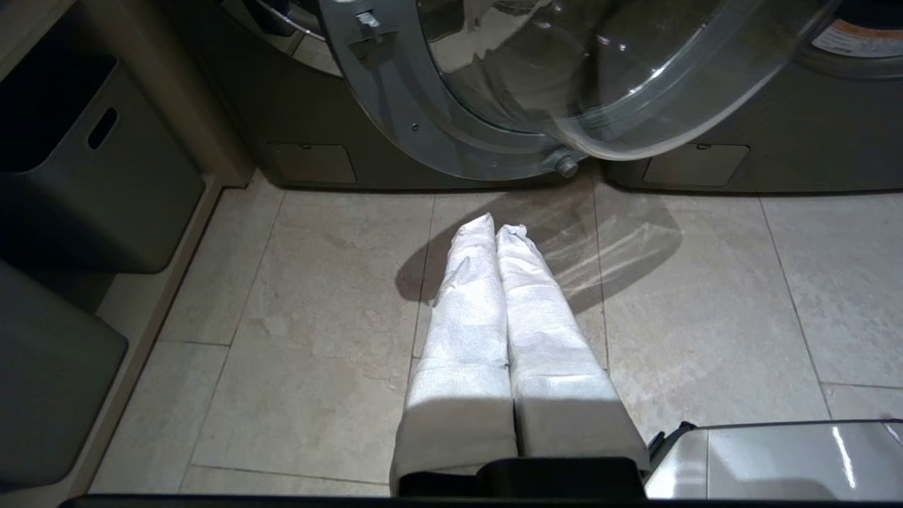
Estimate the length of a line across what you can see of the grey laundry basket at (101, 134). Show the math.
True size ≈ 38.7 cm
Edge pixels: (101, 56), (101, 270)
Size in pixels = 270 - 56 = 214 px
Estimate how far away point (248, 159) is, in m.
1.037
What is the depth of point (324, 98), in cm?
80.4
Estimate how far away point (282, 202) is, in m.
1.036
